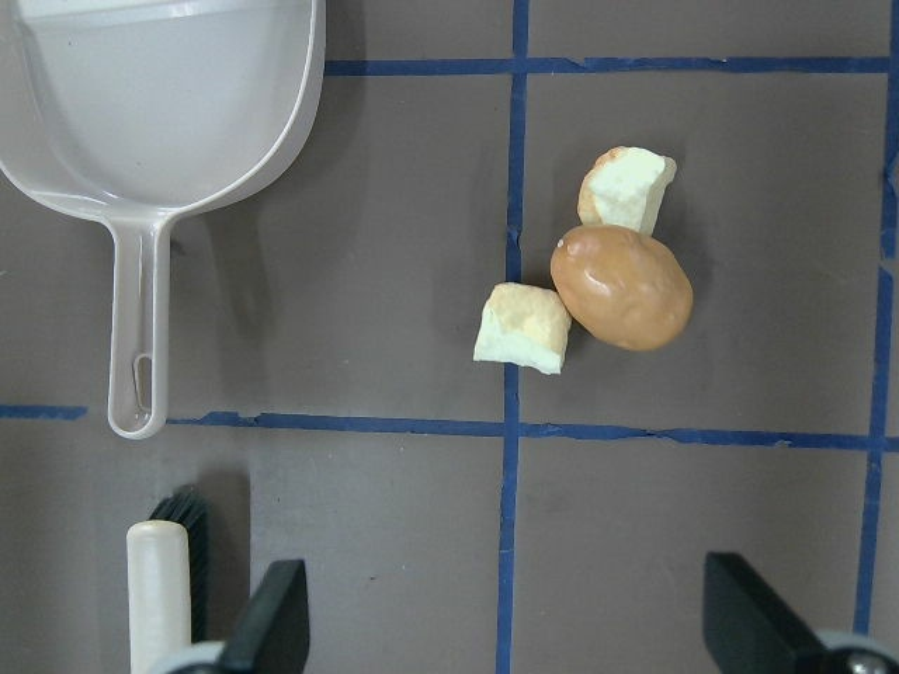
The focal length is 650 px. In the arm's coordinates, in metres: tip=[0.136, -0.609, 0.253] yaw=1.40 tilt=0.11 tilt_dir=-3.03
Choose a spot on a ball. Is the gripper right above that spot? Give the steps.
Ball: at (621, 288)
Going straight down, the gripper lands at: (486, 427)
Offset right in the image ≈ 0.070 m
Offset up in the image ≈ 0.080 m
Image right, in the arm's axes = (cos(yaw), sin(yaw)) = (cos(1.40), sin(1.40)) = (0.170, 0.985)
Image up, in the arm's axes = (-sin(yaw), cos(yaw)) = (-0.985, 0.170)
Move = offset right × image right + offset up × image up = 0.070 × (0.170, 0.985) + 0.080 × (-0.985, 0.170) = (-0.067, 0.083) m
Goal = tip + move = (0.136, -0.609) + (-0.067, 0.083) = (0.069, -0.526) m
Length of the move = √((-0.067)² + 0.083²) = 0.107 m
Lined up (within 0.02 m)? 0.107 ≥ 0.02, so no
